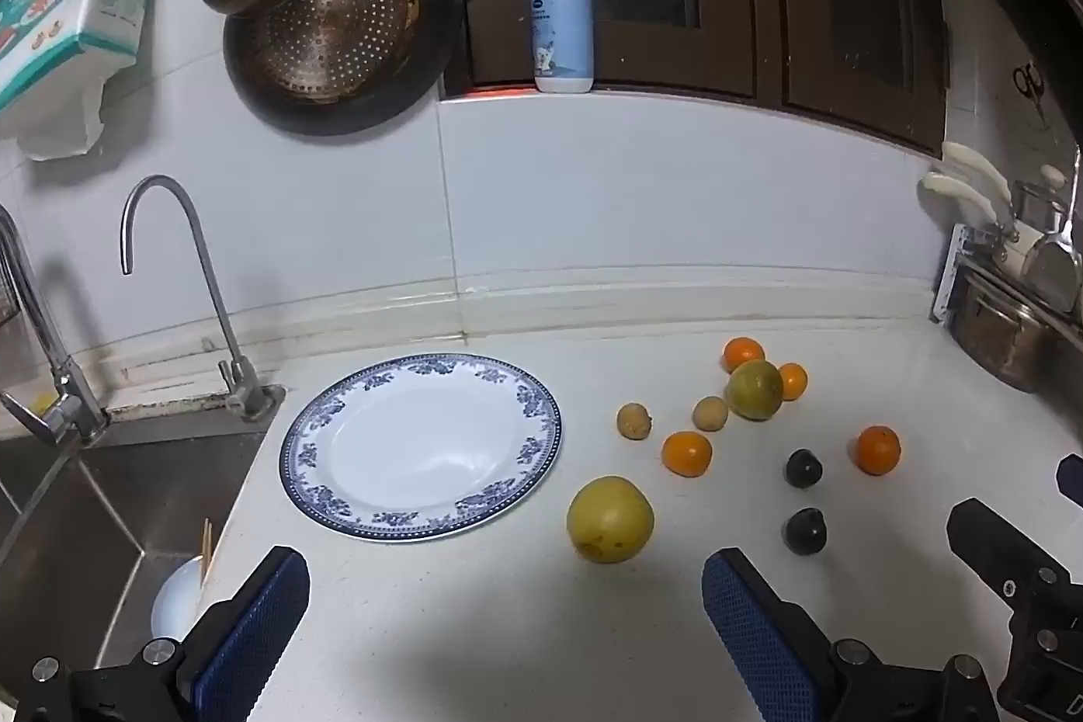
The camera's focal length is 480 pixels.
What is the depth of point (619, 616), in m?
0.237
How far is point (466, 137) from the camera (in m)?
0.393
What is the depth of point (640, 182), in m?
0.427
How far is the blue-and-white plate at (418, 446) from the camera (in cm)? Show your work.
True span ~ 21.5 cm
Edge pixels: (279, 470), (560, 423)
Span in the image = sqrt((560 - 279)**2 + (470 - 423)**2) = 285 px
Distance from the camera = focal length * true span / span in the image = 480 * 21.5 / 285 = 36.2 cm
